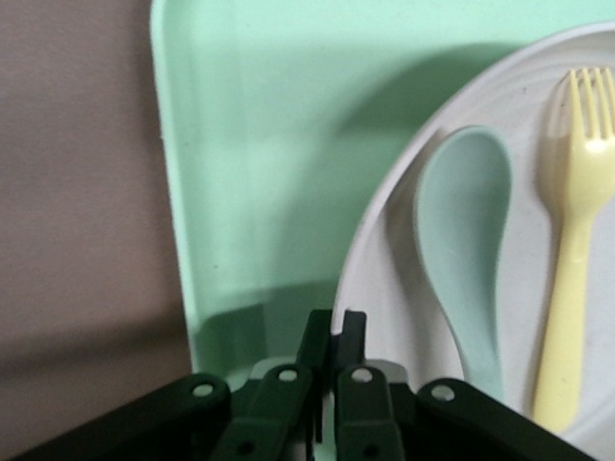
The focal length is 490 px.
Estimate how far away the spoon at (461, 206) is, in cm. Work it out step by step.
Real span ≈ 7.2 cm
Edge pixels: (456, 345), (464, 128)
Span in the image = sqrt((464 - 456)^2 + (345 - 128)^2) = 217 px
Depth = focal length * real span / span in the image = 490 * 7.2 / 217 = 16.3 cm
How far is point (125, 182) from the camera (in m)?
0.14
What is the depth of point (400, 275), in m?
0.17
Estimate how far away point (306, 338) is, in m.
0.14
